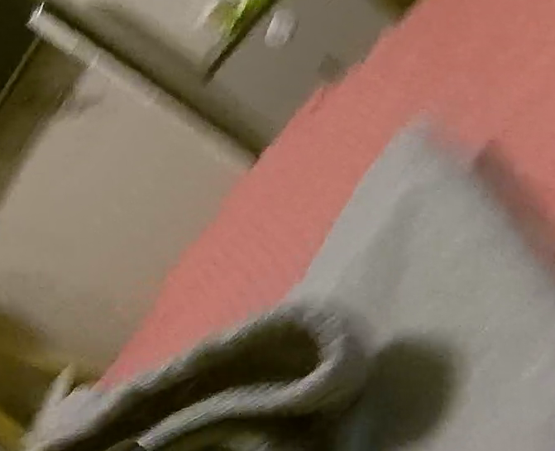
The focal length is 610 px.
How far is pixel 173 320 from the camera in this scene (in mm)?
583

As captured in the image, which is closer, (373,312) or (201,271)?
(373,312)

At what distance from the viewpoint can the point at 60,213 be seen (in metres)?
2.077

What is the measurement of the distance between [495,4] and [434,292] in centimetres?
27.5

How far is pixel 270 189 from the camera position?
0.570m

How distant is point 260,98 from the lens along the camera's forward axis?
1.494m

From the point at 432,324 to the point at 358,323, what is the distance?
4.8 centimetres

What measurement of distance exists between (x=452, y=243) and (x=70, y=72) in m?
1.869

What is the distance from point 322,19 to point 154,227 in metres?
1.001

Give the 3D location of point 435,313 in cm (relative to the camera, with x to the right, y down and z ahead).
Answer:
(6.3, 3.4, 23.9)

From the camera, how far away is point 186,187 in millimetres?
2061

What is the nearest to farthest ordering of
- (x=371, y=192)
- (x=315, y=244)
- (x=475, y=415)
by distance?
1. (x=475, y=415)
2. (x=371, y=192)
3. (x=315, y=244)

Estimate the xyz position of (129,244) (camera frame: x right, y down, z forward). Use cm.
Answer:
(-52.0, 5.8, 213.5)

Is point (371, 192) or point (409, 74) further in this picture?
point (409, 74)

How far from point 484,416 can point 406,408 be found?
40 mm

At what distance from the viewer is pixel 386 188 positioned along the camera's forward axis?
0.303m

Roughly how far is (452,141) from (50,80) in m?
1.806

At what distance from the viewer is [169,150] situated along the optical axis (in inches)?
79.16

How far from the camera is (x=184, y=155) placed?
2022 millimetres

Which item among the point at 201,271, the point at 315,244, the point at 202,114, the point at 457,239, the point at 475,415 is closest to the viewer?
the point at 475,415

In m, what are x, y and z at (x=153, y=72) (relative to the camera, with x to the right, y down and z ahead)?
(-0.340, -0.419, 1.629)

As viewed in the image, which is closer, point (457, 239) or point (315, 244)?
point (457, 239)

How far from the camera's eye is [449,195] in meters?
0.262
